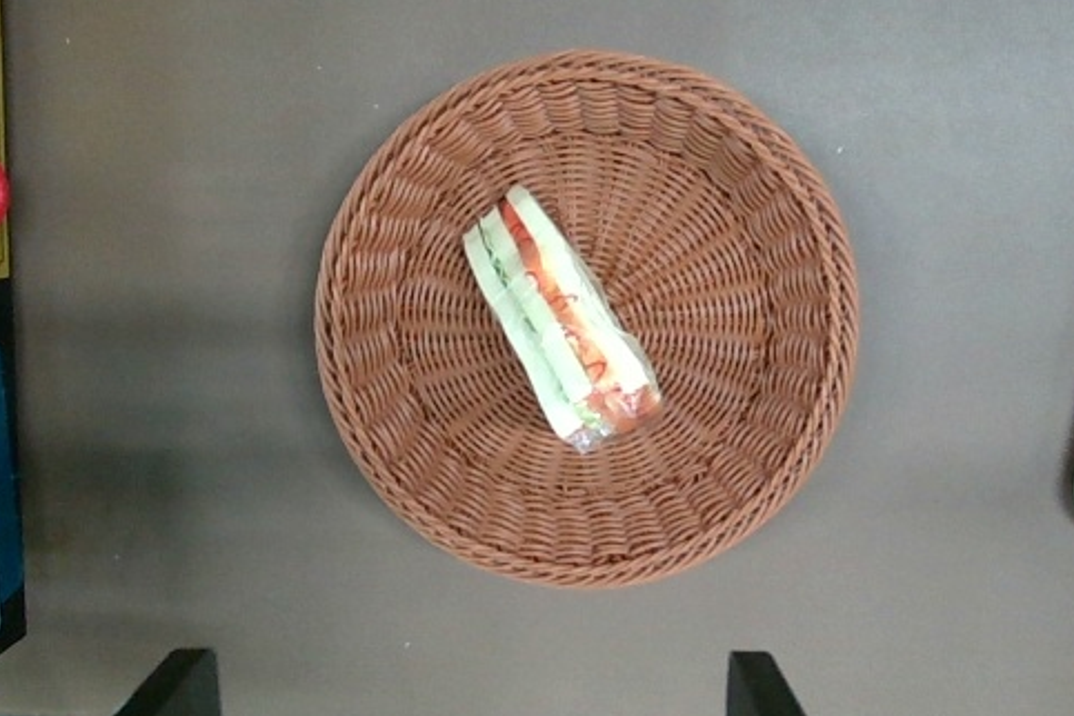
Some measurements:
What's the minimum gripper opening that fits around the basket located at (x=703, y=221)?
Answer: Somewhere near 298 mm.
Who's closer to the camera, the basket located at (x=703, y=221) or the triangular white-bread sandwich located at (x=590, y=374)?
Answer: Should be the triangular white-bread sandwich.
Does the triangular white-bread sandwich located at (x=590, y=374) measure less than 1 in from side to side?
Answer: No.
